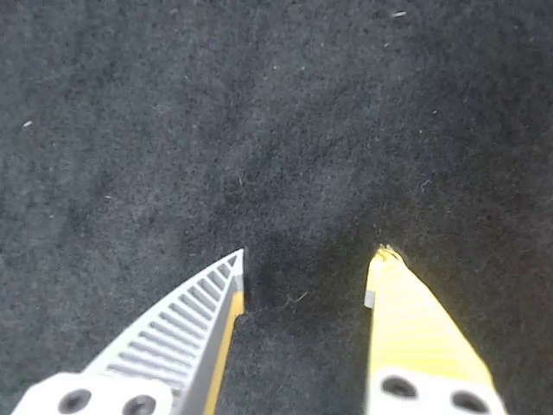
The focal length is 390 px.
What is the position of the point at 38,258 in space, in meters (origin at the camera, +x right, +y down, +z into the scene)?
(-0.079, 0.019, 0.136)

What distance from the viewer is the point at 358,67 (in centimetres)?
12.5

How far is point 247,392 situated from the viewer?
13.9 centimetres

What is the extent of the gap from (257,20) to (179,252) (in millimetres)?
80

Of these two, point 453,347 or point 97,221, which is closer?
point 453,347

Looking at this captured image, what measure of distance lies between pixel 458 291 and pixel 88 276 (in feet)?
0.414

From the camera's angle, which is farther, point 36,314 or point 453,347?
point 36,314

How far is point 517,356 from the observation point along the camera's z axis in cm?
13.5

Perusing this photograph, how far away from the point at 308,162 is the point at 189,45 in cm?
5.3

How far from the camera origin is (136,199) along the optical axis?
5.21 inches

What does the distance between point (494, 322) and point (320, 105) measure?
3.69 inches

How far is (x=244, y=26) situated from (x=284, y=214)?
0.202ft

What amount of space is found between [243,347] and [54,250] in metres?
0.073

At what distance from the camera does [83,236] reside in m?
0.135

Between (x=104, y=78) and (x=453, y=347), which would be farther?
(x=104, y=78)

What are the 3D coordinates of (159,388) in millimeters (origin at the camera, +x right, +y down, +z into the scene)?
(-20, 34, 72)

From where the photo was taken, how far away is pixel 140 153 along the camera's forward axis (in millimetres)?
131

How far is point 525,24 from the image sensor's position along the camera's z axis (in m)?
0.124

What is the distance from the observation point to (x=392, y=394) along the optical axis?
0.254 feet

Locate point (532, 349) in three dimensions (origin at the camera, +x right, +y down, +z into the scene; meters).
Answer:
(0.091, 0.051, 0.135)

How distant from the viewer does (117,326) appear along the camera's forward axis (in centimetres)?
13.8
